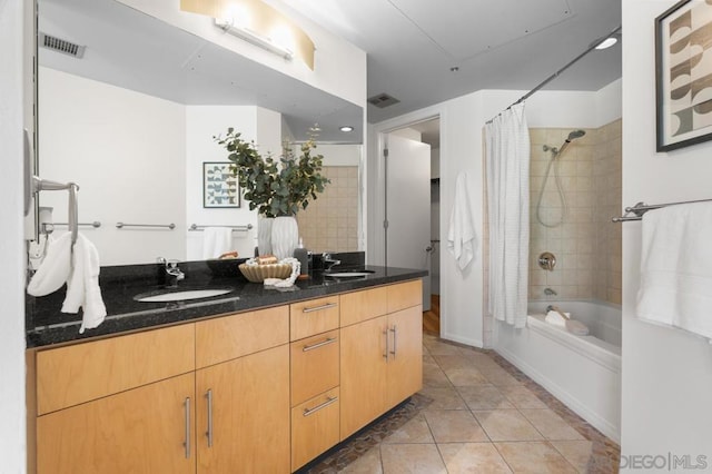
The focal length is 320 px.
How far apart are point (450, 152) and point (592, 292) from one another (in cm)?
187

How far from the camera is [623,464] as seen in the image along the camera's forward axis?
1396mm

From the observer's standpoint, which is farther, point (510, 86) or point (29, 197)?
point (510, 86)

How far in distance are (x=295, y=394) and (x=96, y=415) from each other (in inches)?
26.0

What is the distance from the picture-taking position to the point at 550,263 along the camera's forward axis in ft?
9.90

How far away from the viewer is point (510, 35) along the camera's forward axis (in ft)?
7.33

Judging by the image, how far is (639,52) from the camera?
1.33m

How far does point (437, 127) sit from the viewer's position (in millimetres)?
4344

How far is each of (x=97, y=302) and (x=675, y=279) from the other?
1.68m

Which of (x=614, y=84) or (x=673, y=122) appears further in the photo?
(x=614, y=84)

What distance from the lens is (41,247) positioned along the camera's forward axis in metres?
1.12

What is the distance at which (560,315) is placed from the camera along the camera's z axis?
8.31 ft

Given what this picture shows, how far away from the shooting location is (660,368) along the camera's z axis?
1.26 meters

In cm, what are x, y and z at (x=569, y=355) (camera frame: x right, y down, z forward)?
(136, 76, 207)

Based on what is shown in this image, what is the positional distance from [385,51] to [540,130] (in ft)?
5.53

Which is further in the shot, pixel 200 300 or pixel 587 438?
pixel 587 438

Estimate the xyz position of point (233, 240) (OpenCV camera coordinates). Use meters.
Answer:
(-0.67, 0.02, 1.76)

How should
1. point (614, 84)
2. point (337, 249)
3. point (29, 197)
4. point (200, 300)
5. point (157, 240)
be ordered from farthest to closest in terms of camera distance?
point (614, 84)
point (337, 249)
point (157, 240)
point (200, 300)
point (29, 197)

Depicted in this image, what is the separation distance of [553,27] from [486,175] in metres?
1.21

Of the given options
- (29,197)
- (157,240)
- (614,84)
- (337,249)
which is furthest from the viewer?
(614,84)

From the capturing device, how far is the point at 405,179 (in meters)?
4.09

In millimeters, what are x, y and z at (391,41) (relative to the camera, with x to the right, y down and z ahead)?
(250, -1390, 2305)

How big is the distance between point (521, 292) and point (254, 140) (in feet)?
7.53
